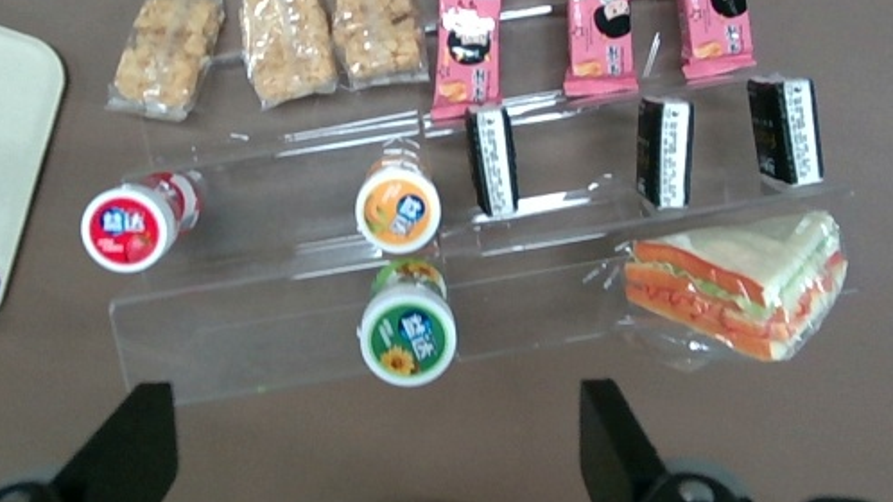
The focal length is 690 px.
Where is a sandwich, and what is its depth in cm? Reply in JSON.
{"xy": [755, 284], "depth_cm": 37.4}
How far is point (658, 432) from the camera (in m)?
0.650
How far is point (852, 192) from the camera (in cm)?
62.9
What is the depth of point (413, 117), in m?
0.607
